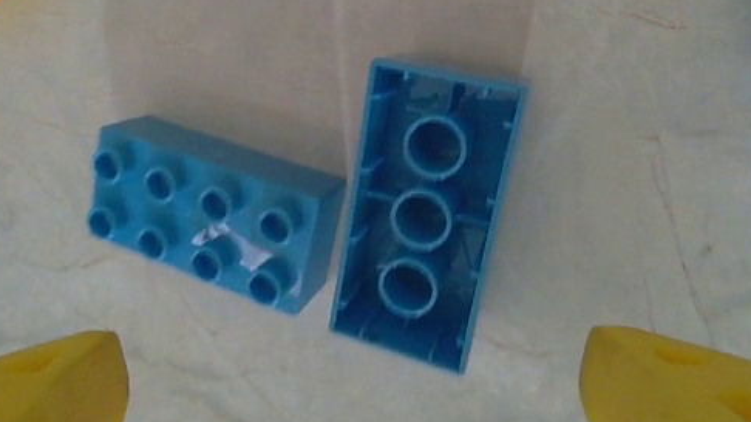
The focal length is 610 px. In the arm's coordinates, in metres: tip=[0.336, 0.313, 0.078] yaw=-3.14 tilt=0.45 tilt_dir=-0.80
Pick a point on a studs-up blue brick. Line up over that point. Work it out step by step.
Studs-up blue brick: at (210, 215)
Going straight down, the gripper lands at: (410, 269)
Gap right in the picture ~ -0.049 m
Gap up in the picture ~ 0.008 m
Picture right, in the arm's axes = (cos(yaw), sin(yaw)) = (cos(-3.14), sin(-3.14)) = (-1.000, -0.002)
Picture up, in the arm's axes = (-sin(yaw), cos(yaw)) = (0.002, -1.000)
Move = gap right * picture right + gap up * picture up = -0.049 * (-1.000, -0.002) + 0.008 * (0.002, -1.000) = (0.049, -0.008) m
Target = tip + move = (0.336, 0.313) + (0.049, -0.008) = (0.385, 0.305) m
Distance to move = sqrt(0.049**2 + (-0.008)**2) = 0.050 m
Already lined up (within 0.02 m)? 0.050 >= 0.02, so no
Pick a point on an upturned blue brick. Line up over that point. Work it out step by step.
Upturned blue brick: at (427, 207)
Going straight down, the gripper lands at: (410, 269)
Gap right in the picture ~ 0.002 m
Gap up in the picture ~ 0.012 m
Picture right, in the arm's axes = (cos(yaw), sin(yaw)) = (cos(-3.14), sin(-3.14)) = (-1.000, -0.002)
Picture up, in the arm's axes = (-sin(yaw), cos(yaw)) = (0.002, -1.000)
Move = gap right * picture right + gap up * picture up = 0.002 * (-1.000, -0.002) + 0.012 * (0.002, -1.000) = (-0.002, -0.012) m
Target = tip + move = (0.336, 0.313) + (-0.002, -0.012) = (0.334, 0.301) m
Distance to move = sqrt((-0.002)**2 + (-0.012)**2) = 0.012 m
Already lined up (within 0.02 m)? 0.012 < 0.02, so yes
